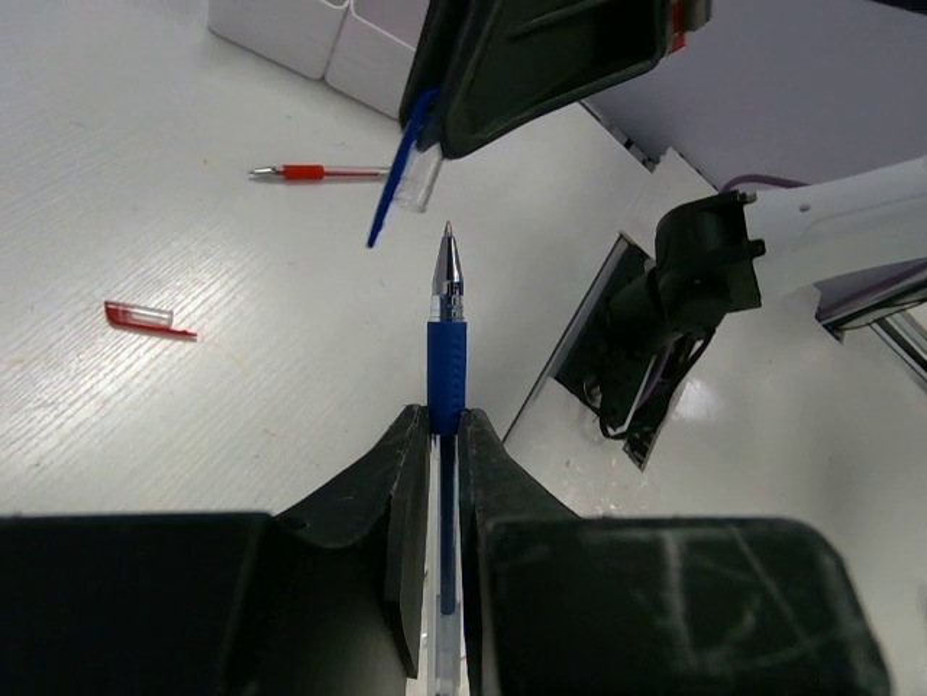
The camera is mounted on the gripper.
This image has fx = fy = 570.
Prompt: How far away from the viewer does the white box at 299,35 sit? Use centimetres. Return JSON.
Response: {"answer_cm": 42.3}

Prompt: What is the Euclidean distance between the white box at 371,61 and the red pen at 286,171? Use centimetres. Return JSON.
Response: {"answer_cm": 11.4}

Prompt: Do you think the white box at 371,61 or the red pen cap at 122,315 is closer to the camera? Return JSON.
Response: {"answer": "red pen cap"}

